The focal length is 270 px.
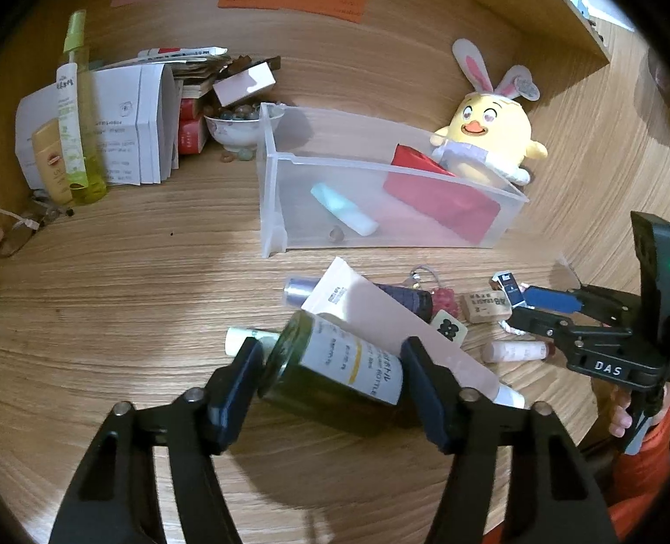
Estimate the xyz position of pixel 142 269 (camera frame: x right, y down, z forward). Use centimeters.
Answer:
(-13.8, -0.2, 15.6)

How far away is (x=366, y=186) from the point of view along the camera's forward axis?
0.17 m

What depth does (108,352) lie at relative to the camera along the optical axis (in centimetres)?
10.9

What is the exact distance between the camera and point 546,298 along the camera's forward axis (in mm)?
188

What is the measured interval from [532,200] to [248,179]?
0.46 m

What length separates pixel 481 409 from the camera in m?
0.06

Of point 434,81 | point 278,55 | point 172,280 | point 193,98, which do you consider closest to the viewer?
point 172,280

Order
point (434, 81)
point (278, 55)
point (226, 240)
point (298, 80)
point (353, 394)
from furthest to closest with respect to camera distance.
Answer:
point (434, 81), point (298, 80), point (278, 55), point (226, 240), point (353, 394)

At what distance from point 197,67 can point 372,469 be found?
0.35 meters

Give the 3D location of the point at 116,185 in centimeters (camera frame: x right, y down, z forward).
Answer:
(-25.1, -10.0, 21.9)

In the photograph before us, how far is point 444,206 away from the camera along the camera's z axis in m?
0.20

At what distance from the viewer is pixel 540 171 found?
1.121ft

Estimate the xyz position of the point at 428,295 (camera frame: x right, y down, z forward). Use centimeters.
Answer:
(5.7, 1.4, 15.5)

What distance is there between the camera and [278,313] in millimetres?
159

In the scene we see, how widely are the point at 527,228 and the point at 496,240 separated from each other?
16.9cm

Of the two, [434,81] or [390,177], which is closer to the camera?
[390,177]

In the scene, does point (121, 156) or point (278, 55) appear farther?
point (278, 55)

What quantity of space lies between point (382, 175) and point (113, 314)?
198mm

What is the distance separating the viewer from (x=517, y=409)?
2.53 inches

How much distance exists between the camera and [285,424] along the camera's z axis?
113 mm

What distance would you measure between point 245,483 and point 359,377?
0.246ft

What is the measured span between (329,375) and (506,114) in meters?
0.44

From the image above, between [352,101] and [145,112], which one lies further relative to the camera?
[352,101]
